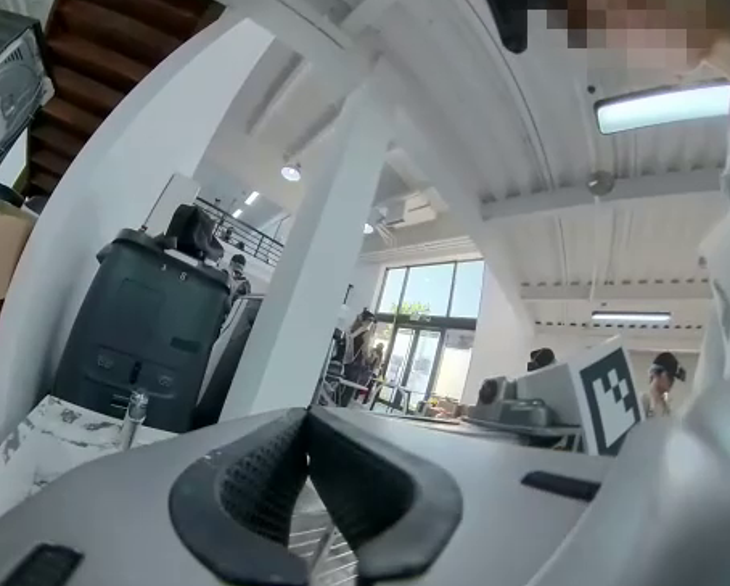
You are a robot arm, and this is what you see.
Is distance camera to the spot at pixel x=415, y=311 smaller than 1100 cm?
Yes
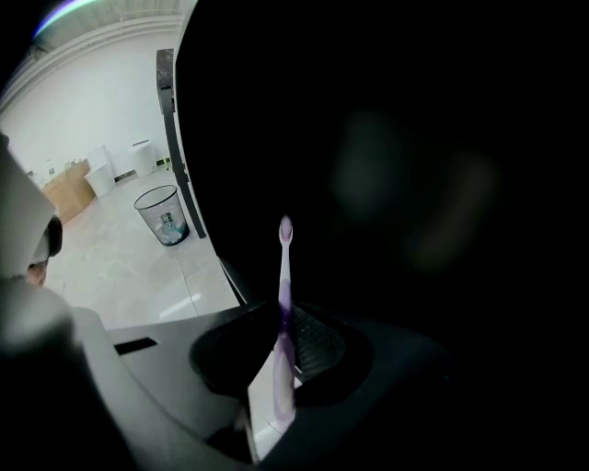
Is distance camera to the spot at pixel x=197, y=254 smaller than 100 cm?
Yes
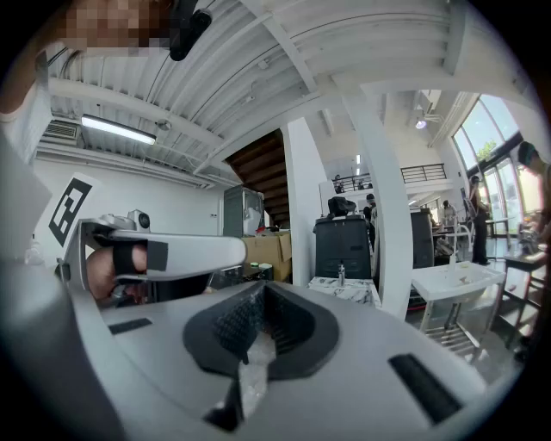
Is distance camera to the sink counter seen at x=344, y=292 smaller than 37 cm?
No
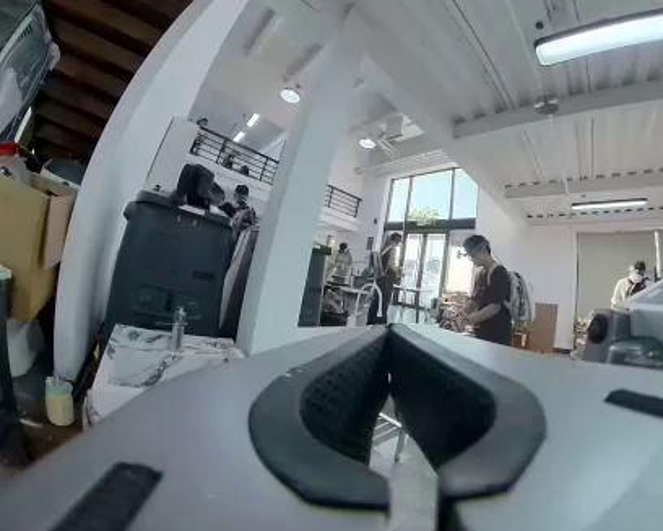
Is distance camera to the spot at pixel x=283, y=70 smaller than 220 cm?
No
